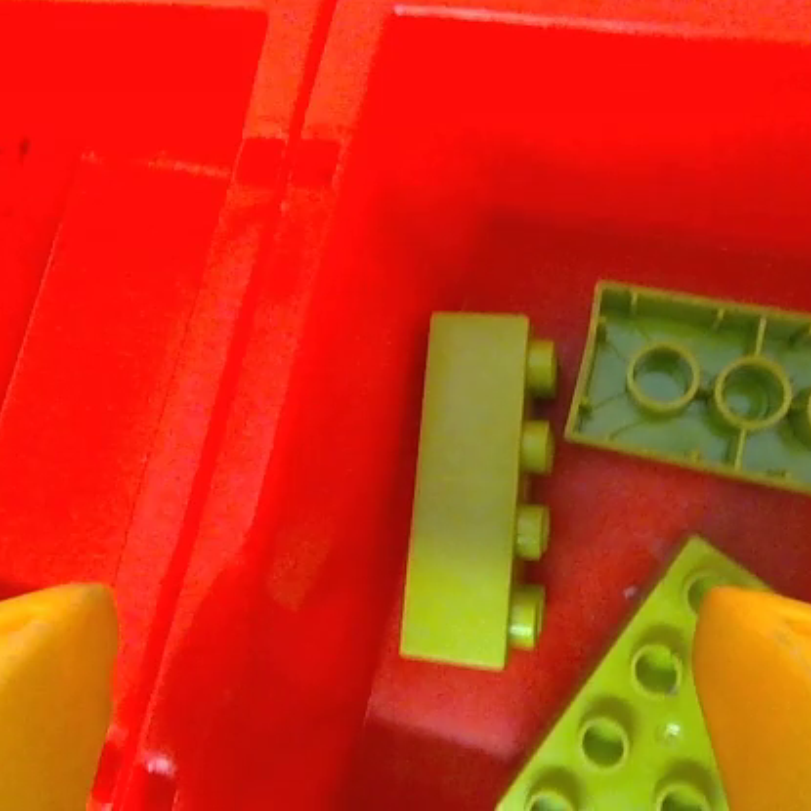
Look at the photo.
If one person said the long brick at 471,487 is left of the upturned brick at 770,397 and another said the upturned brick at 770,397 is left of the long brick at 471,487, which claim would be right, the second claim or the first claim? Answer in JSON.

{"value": "the first claim"}

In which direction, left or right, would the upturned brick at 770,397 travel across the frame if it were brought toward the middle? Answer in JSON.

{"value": "left"}

